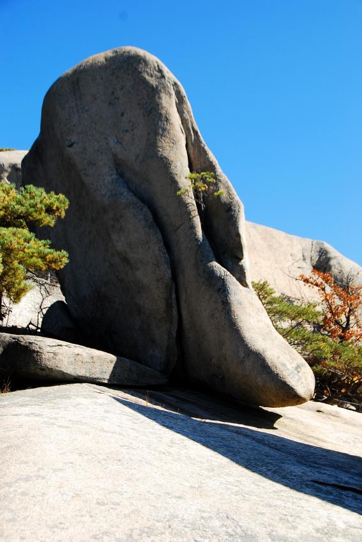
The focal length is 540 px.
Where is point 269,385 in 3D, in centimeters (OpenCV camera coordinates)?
(123, 159, 749)

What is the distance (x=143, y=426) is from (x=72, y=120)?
685 centimetres

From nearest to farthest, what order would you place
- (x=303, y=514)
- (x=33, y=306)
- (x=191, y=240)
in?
(x=303, y=514), (x=191, y=240), (x=33, y=306)

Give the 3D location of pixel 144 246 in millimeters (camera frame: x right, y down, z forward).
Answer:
(-625, -422, 9273)

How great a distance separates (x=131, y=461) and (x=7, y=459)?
912mm

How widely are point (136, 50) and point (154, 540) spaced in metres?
8.96

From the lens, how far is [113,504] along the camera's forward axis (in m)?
3.18

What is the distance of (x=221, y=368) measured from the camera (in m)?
8.22

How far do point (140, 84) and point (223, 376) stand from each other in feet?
17.6

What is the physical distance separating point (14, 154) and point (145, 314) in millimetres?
13056

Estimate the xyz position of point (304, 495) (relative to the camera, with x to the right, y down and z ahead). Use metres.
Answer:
(0.92, 1.67, 4.03)

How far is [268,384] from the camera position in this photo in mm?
7492

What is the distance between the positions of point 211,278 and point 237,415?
210 centimetres

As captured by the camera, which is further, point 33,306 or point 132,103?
point 33,306

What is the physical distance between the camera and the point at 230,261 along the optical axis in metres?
8.84

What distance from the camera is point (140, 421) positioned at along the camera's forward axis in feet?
18.0

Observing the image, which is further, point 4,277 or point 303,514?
point 4,277

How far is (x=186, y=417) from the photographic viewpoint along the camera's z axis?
641 cm

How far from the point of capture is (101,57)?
1023 cm

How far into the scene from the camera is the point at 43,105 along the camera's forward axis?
11.1 meters

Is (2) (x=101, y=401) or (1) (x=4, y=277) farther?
(1) (x=4, y=277)

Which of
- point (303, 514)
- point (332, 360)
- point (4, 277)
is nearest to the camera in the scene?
point (303, 514)

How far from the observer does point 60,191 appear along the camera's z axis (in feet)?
35.4
